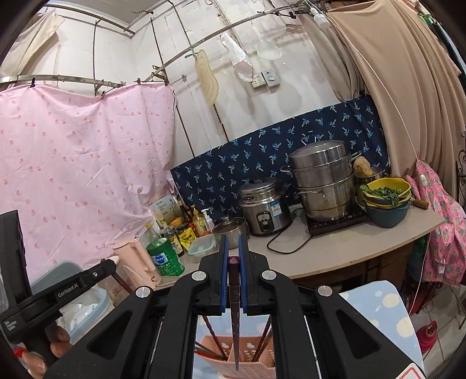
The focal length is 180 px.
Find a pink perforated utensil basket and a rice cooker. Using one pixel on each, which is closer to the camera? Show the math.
Pink perforated utensil basket: pixel (248, 345), depth ~ 28.2 cm
Rice cooker: pixel (267, 215), depth ~ 84.8 cm
Depths: 28.2 < 84.8
Closer to the camera: pink perforated utensil basket
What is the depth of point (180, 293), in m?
0.062
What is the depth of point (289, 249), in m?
0.714
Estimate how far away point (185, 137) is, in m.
1.261
